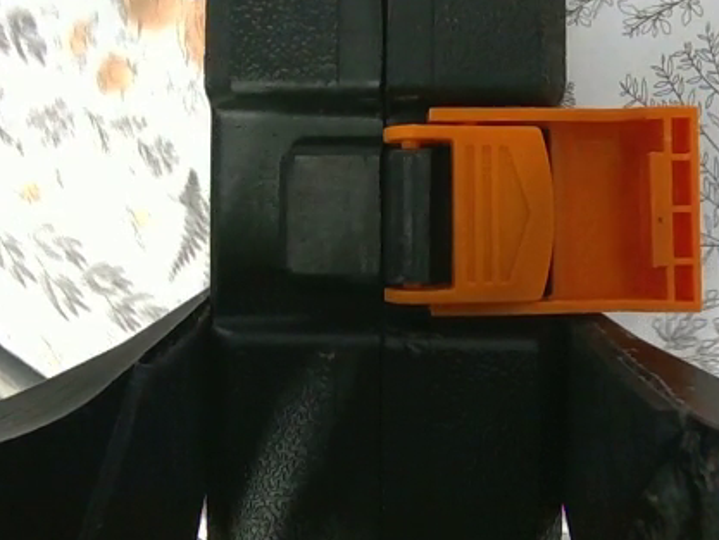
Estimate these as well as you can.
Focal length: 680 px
Q: How far is point (445, 237) from where the picture was taken?
(A) 5.2 cm (B) 11.4 cm
A: B
Q: Estimate how far from the lens point (711, 513) is.
(A) 9.9 cm (B) 14.7 cm (C) 6.6 cm
A: C
Q: Can you tell how far point (190, 539) is from the camera?
(A) 11.5 cm (B) 21.7 cm
A: A
Q: the depth at point (11, 275)?
(A) 60.3 cm (B) 32.7 cm (C) 17.8 cm (D) 9.7 cm
A: B
Q: Does the gap between the lens and point (321, 466) exceed 20 cm?
(A) No (B) Yes
A: A
Q: Say how far point (11, 275) is from point (412, 295).
(A) 91.3 cm (B) 27.7 cm (C) 50.3 cm
A: B
Q: Find the depth of point (480, 330).
(A) 51.5 cm (B) 11.8 cm (C) 107.6 cm (D) 24.7 cm
A: B
Q: From this vantage point, how far off is point (412, 295)?
(A) 5.9 cm (B) 3.1 cm (C) 11.2 cm
A: C
